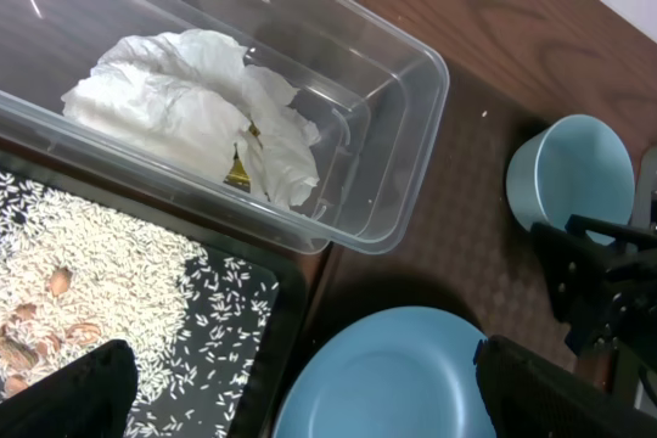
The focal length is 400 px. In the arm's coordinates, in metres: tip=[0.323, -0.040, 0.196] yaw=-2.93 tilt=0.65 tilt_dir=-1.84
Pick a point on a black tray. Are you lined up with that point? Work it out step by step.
Black tray: at (258, 402)
Where the gripper would land, going straight down: (209, 294)
Gap right in the picture ≈ 0.037 m
Gap up in the picture ≈ -0.079 m
Picture right, in the arm's axes = (cos(yaw), sin(yaw)) = (cos(-2.93), sin(-2.93)) = (-0.978, -0.210)
Picture up, in the arm's axes = (-sin(yaw), cos(yaw)) = (0.210, -0.978)
Move = gap right × picture right + gap up × picture up = 0.037 × (-0.978, -0.210) + (-0.079) × (0.210, -0.978) = (-0.053, 0.069) m
Goal = tip + move = (0.323, -0.040) + (-0.053, 0.069) = (0.270, 0.029) m
Distance to move = √((-0.053)² + 0.069²) = 0.087 m
Lined up (within 0.02 m)? 0.087 ≥ 0.02, so no
